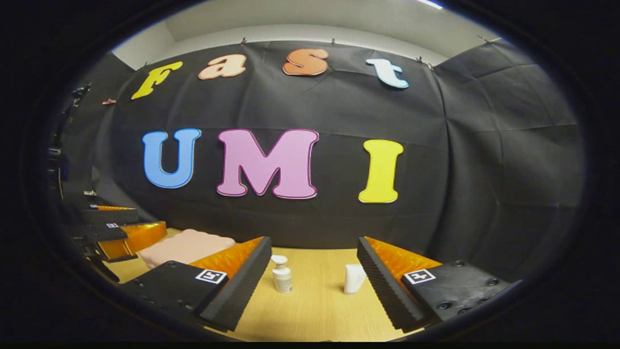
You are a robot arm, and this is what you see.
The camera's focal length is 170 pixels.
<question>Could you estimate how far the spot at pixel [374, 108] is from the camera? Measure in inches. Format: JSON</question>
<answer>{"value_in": 23.1}</answer>
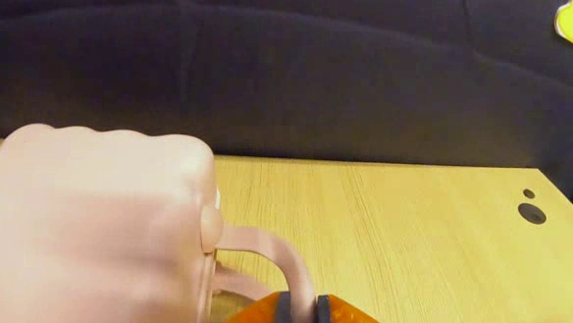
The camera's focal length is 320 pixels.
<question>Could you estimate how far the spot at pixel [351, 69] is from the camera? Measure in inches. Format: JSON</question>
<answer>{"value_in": 13.6}</answer>
